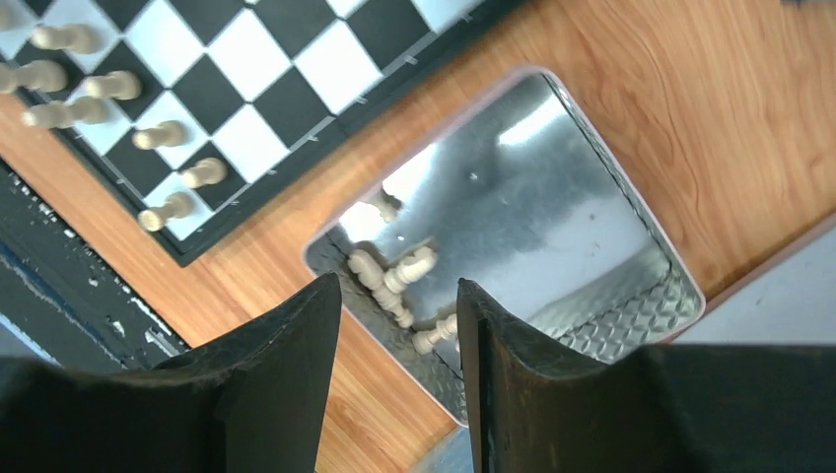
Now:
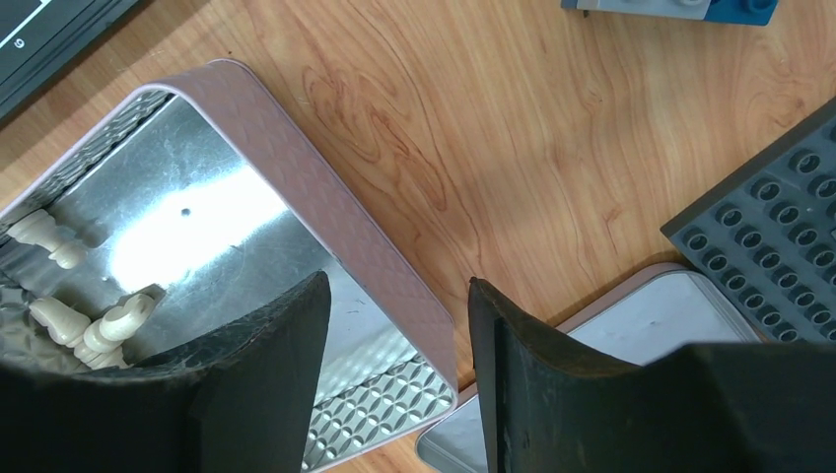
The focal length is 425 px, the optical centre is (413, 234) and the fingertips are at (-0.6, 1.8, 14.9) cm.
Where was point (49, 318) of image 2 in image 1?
[365, 265]
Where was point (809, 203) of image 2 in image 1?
out of view
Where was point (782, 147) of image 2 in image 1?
out of view
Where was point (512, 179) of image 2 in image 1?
[729, 136]
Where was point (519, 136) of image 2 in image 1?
[737, 101]
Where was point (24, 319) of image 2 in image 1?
[343, 268]
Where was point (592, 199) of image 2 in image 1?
[797, 149]
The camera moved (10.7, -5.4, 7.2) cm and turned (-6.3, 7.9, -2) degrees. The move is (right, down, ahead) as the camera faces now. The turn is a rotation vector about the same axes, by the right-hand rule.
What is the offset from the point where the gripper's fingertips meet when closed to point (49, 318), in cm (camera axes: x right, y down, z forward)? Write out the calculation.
In image 1: (365, 265)
Lens distortion: small
Corrected for the turn = (365, 265) rotated by (6.3, -7.9, 2) degrees = (304, 216)
Shift in x = 304 − 49 = 255 px
Pixels from centre = 304 − 413 = -109 px
Depth = (focal length × move right − pixels from centre × move ahead) / shift = (425 × 10.7 − (-109) × 7.2) / 255 = (4547.5 − (-784.8)) / 255 = 5332.3 / 255 = 20.9 cm
Right of the camera ≈ -18.2 cm
Down from the camera ≈ 4.2 cm
Offset = (right, down, depth) − fingertips = (-18.2, 4.2, 20.9) − (-0.6, 1.8, 14.9) = (-17.6, 2.4, 6.0) cm
Between the fingers? no
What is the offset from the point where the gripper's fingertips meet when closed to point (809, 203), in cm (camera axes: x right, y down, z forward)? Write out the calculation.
In image 1: out of view, so can't triangulate
Depth ≈ 17.9 cm
Right of the camera ≈ 16.9 cm
Down from the camera ≈ -1.3 cm
Offset = (right, down, depth) − fingertips = (16.9, -1.3, 17.9) − (-0.6, 1.8, 14.9) = (17.5, -3.1, 3.0) cm
Between the fingers? no
